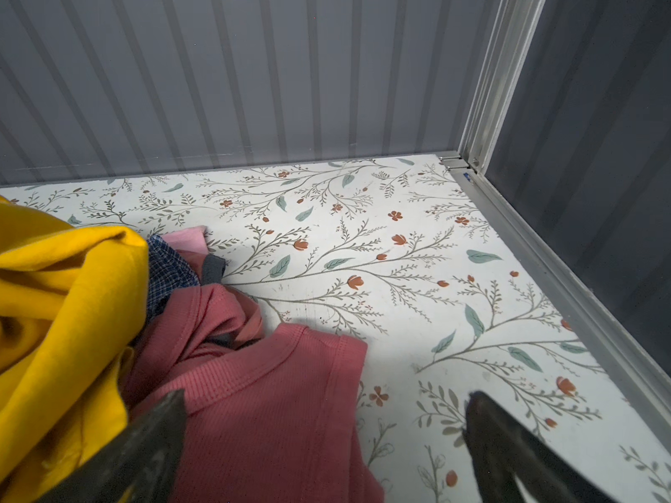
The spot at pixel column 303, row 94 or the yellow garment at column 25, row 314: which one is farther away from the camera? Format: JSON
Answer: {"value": "spot at pixel column 303, row 94"}
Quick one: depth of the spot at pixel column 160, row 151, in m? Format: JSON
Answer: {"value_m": 0.434}
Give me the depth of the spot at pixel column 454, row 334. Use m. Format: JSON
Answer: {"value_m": 0.228}
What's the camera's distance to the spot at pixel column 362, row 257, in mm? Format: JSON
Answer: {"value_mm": 289}
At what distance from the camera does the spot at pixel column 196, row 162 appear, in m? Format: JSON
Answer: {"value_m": 0.452}
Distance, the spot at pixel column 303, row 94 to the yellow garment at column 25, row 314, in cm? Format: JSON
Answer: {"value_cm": 37.7}
